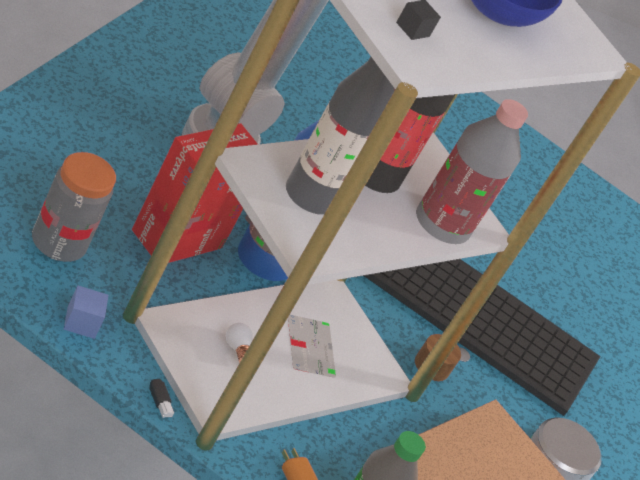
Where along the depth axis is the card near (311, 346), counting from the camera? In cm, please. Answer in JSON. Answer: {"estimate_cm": 209}
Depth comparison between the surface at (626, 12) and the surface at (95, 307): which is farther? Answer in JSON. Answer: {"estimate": "surface at (626, 12)"}
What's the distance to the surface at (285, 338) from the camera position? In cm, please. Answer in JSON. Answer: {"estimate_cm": 208}
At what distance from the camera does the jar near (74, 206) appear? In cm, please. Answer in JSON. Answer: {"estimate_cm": 198}
